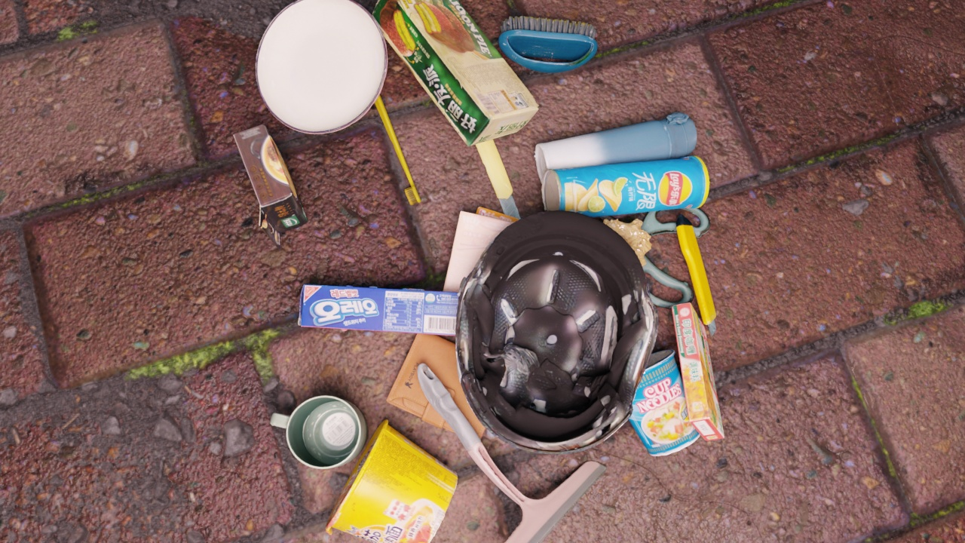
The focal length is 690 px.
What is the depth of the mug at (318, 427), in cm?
83.1
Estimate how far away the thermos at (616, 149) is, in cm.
95.8
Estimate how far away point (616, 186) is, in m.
0.883
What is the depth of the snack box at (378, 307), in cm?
87.4
